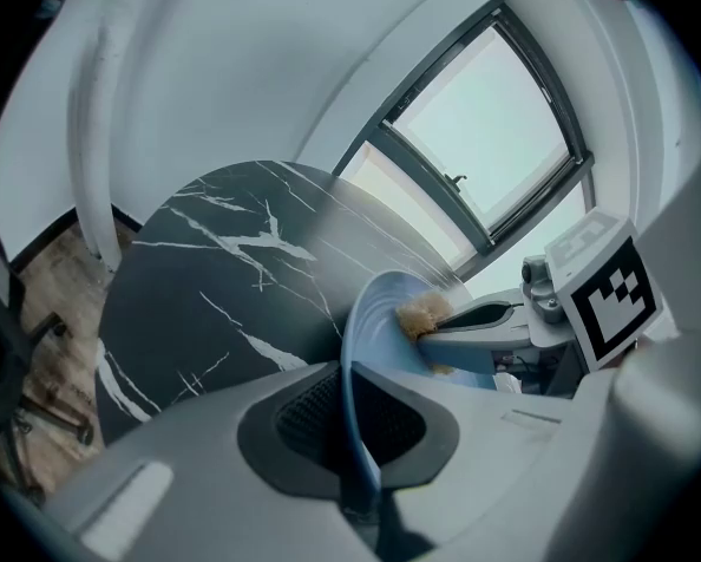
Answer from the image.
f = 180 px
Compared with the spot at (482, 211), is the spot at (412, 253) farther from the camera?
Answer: No
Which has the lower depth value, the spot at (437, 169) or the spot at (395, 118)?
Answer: The spot at (395, 118)
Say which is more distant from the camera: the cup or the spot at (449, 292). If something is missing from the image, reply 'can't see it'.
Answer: can't see it
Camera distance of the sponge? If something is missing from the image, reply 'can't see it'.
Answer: 167 mm
